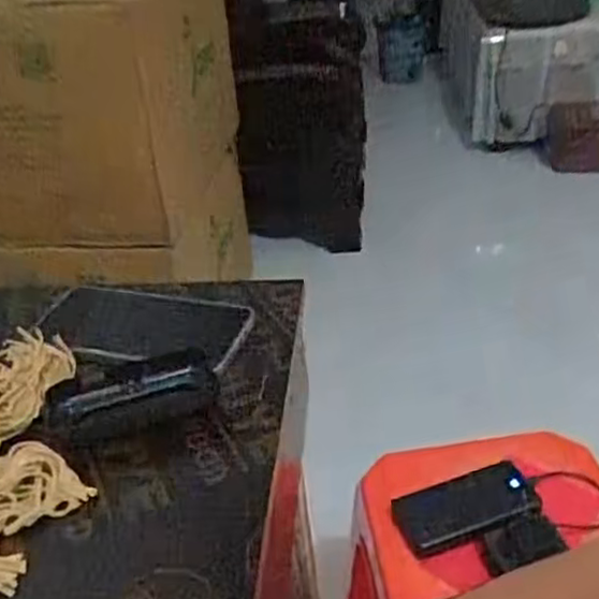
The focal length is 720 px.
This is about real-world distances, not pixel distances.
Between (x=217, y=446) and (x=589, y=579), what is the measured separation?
227 millimetres

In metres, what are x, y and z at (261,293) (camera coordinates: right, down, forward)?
(-0.031, -0.005, 0.591)

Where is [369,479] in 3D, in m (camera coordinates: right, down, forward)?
(0.087, 0.222, 0.893)

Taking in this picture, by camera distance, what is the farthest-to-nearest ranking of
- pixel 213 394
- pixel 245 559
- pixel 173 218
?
1. pixel 173 218
2. pixel 213 394
3. pixel 245 559

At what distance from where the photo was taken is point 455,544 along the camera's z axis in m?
0.782

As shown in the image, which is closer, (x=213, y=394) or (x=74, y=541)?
(x=74, y=541)

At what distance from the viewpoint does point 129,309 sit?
0.568m

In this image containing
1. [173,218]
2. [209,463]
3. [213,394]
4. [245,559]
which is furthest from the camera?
[173,218]

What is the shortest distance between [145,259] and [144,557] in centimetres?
111.6

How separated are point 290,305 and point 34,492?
23.9 cm

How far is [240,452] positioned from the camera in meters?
0.458

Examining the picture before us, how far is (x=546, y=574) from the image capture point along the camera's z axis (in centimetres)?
37.3

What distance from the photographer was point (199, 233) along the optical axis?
155.7 cm

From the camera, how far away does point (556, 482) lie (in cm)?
83.3

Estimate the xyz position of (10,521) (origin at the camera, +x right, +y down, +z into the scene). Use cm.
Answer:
(-16.3, 12.5, 41.2)

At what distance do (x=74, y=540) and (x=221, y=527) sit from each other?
0.271 feet

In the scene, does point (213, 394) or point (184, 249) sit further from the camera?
point (184, 249)

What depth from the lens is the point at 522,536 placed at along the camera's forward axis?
2.558 ft

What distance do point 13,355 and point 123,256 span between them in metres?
0.929

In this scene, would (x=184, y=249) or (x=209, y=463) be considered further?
(x=184, y=249)

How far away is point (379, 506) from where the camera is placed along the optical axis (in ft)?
2.790

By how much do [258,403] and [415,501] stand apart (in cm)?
39.9

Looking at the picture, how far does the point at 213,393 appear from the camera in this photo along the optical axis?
0.499 meters
